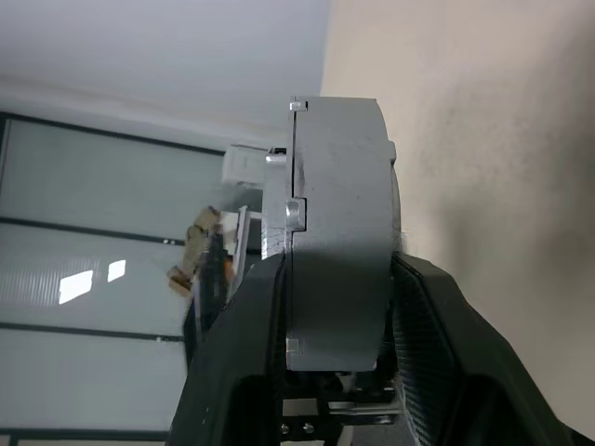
Question: Along the viewing direction, how far away is the surface at x=347, y=323?
Answer: 3.6 inches.

Question: i need the depth for the motor housing at x=337, y=233
Answer: Somewhere near 3.5 inches.

Question: Tell me the distance from the viewpoint to the surface at x=359, y=304.
Answer: Around 3.6 inches.

Question: Looking at this photo, what's the depth of the surface at x=326, y=177?
Answer: About 3.7 inches.

Question: What is the distance between the motor housing at x=337, y=233 and the surface at x=326, y=177, measured point to point?
Answer: Somewhere around 0.6 inches.

Question: What's the depth to the surface at x=431, y=161?
Answer: 10.9 inches from the camera.

Question: Depth of the surface at x=322, y=368 from the viewer?
Answer: Depth: 3.9 inches.

